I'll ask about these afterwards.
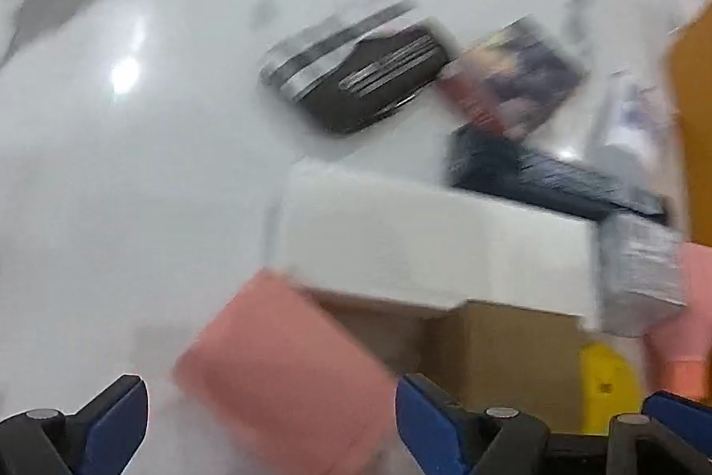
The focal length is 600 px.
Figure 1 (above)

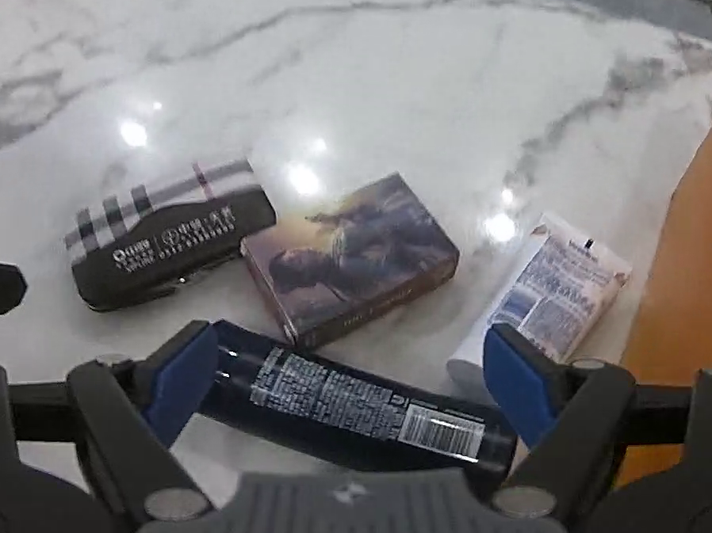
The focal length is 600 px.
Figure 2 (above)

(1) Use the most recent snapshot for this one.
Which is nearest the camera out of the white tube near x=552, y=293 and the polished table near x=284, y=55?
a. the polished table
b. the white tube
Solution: b
